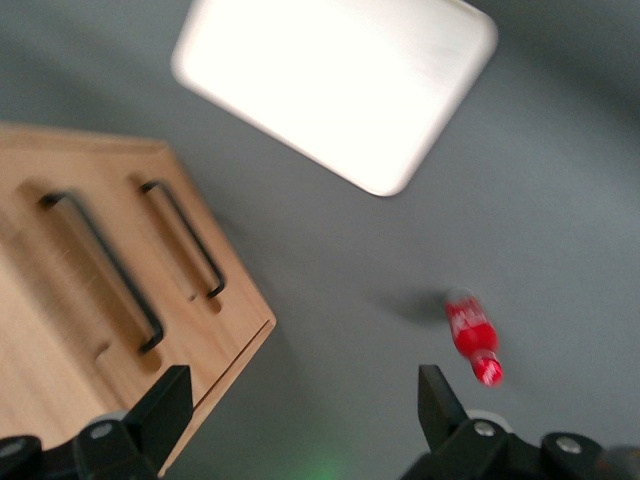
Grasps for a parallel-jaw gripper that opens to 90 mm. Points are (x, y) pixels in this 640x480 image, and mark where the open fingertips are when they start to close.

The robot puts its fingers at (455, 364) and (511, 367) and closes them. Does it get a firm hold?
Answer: Yes

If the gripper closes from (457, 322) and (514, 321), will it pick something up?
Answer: No

